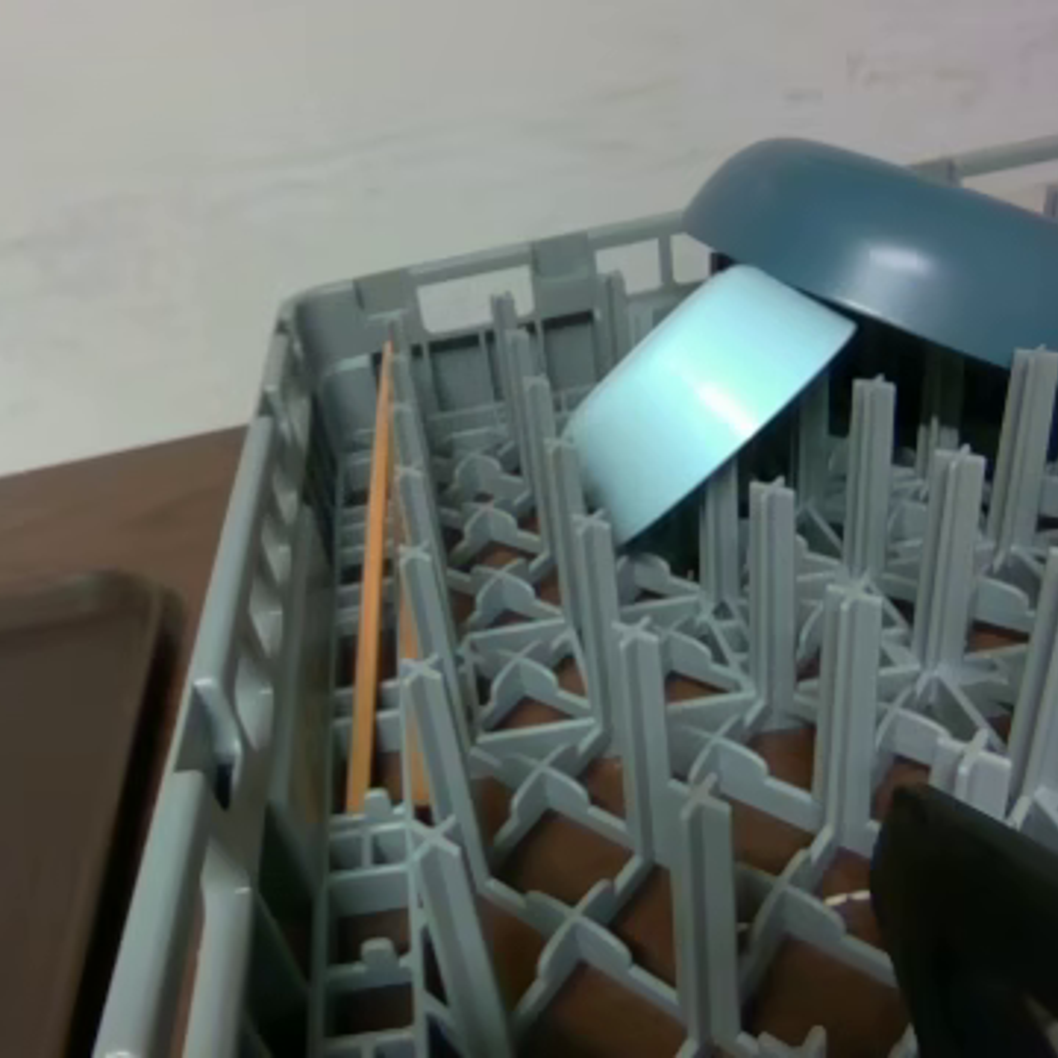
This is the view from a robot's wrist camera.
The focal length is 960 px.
If this photo were flipped top-to-bottom, on which side of centre would the grey rack at (865, 636) be: left or right? Answer: right
Would the grey rack at (865, 636) get closer to the centre if the camera's view shifted right? Answer: yes
